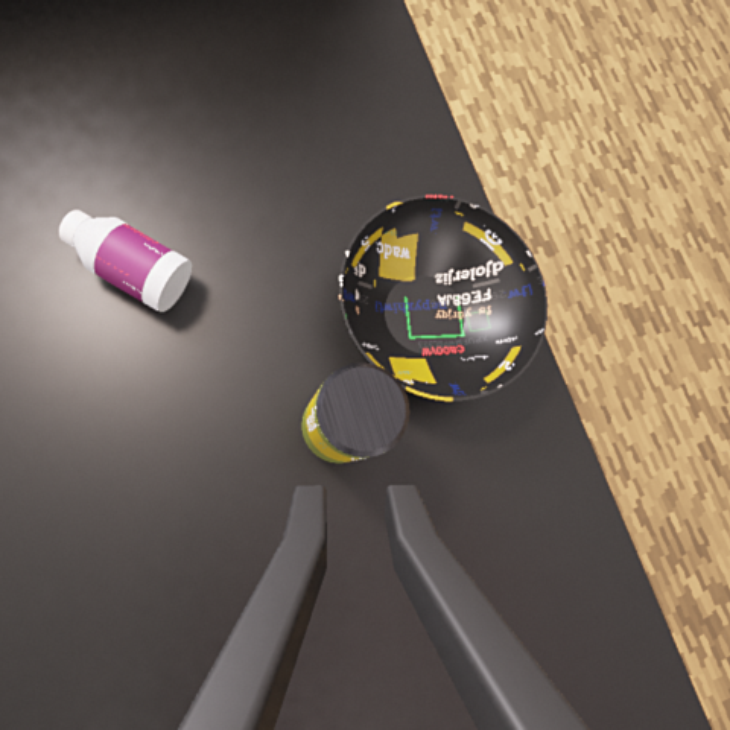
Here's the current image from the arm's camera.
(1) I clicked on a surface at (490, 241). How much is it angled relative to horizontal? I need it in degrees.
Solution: 56
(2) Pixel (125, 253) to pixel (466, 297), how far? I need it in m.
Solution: 0.316
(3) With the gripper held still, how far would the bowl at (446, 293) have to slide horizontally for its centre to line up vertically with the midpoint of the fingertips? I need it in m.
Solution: 0.210
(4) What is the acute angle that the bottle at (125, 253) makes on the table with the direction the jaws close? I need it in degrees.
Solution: 30
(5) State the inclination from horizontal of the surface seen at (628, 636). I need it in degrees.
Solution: 0
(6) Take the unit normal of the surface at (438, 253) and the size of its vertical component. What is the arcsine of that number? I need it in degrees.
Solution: 52
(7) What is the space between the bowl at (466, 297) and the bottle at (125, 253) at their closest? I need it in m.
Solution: 0.133
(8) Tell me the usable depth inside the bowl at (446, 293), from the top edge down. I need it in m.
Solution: 0.058
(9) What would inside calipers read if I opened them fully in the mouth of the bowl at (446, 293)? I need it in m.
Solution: 0.183
